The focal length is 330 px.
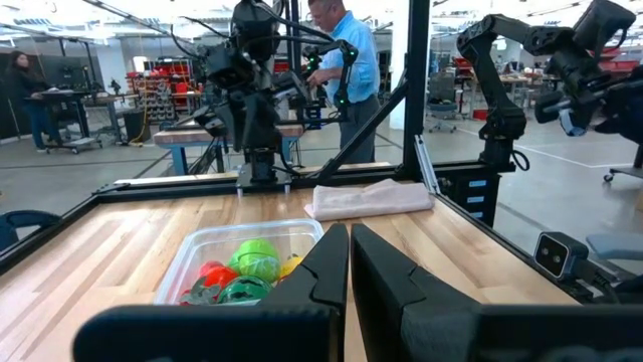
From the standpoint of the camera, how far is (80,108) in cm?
430.3

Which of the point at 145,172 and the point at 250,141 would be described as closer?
the point at 250,141

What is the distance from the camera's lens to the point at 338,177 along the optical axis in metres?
0.79

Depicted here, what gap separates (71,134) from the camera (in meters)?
4.48

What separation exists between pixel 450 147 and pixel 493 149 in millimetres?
3036

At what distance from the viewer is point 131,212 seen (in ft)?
2.14

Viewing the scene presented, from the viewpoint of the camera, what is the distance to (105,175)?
336.0 centimetres

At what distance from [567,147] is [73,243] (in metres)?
5.17

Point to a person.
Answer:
(363, 72)

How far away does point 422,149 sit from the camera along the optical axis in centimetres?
74.2

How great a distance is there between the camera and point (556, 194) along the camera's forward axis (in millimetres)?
2698

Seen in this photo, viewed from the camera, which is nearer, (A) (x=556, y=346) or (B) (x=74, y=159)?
(A) (x=556, y=346)

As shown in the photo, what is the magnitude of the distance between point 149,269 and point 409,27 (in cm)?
65.6

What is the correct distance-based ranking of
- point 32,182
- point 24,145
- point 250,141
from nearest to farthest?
point 250,141 < point 32,182 < point 24,145

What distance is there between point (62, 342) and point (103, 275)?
0.402ft

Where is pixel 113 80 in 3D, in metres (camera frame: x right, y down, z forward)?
(-2.806, -1.364, 4.282)

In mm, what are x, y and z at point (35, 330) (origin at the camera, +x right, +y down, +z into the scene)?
(-313, 159, 349)

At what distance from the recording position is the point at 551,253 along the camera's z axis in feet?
1.36

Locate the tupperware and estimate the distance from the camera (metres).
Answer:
(201,256), 0.407 metres
